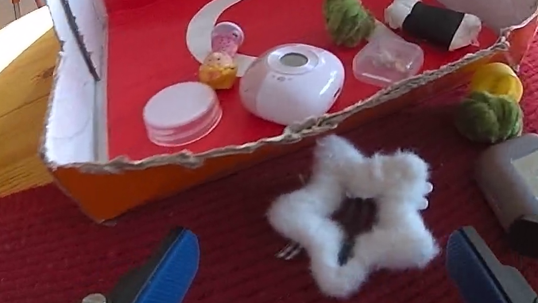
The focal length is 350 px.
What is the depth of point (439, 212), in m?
0.149
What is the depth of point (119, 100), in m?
0.190
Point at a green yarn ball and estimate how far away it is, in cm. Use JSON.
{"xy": [348, 20], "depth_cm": 20.9}
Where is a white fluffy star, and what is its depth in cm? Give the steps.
Location: (395, 181)
Endpoints: (286, 236), (428, 181)
Size in pixels = √((428 − 286)² + (236 − 181)²) = 152 px
Real size ≈ 5.9 cm
Distance from the camera = focal length × real size ÷ size in pixels = 350 × 5.9 ÷ 152 = 13.6 cm
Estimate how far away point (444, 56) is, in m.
0.208
